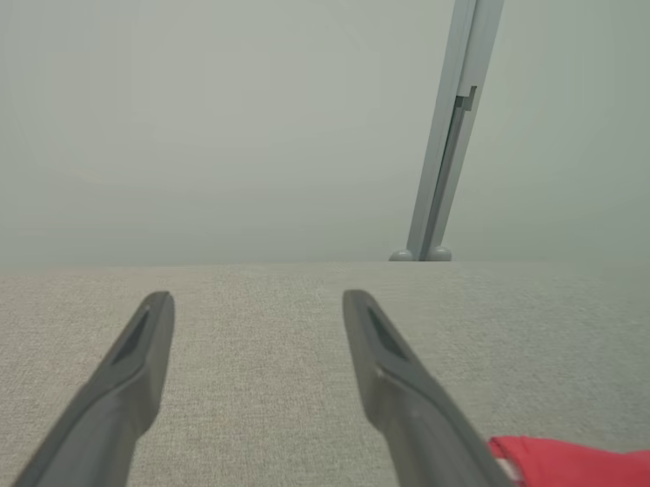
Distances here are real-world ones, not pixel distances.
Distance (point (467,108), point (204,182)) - 41.3cm
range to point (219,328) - 30.3cm
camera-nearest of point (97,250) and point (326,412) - Point (326,412)
